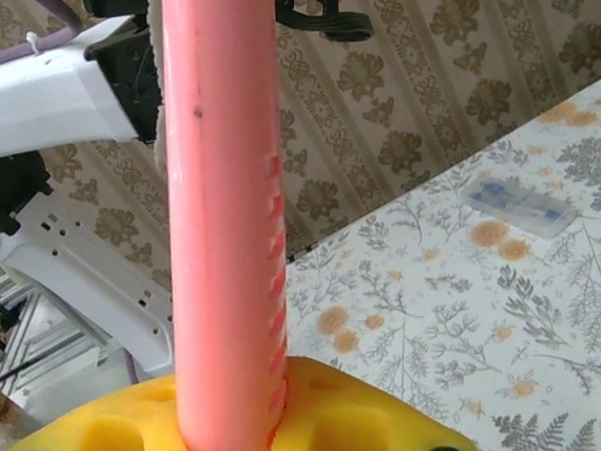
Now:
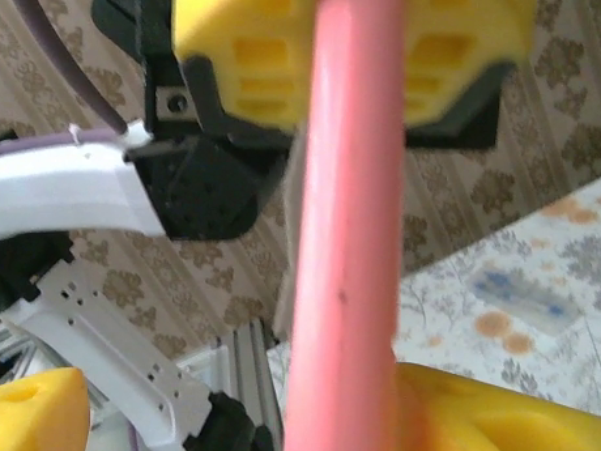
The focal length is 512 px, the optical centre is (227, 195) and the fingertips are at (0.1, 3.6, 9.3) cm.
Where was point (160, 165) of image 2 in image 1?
[123, 57]
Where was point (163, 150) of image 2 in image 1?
[124, 38]
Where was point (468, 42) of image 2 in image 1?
out of view
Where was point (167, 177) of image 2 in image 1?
[133, 69]
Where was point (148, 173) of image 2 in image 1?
[112, 69]
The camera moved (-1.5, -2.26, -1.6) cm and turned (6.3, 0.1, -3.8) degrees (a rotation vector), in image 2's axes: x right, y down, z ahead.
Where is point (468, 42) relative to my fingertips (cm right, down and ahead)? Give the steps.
Same point in image 1: out of view, so can't triangulate
Depth: about 7.7 cm
Right of the camera = (x - centre x) * depth / focal length = (468 - 227) * 7.7 / 512 = 3.6 cm
Down from the camera = (y - centre y) * depth / focal length = (42 - 195) * 7.7 / 512 = -2.3 cm
From the fingertips = (right, down, depth) - fingertips = (3.6, -2.3, 7.7) - (0.1, 3.6, 9.3) = (3.5, -5.9, -1.6) cm
Between the fingers? no
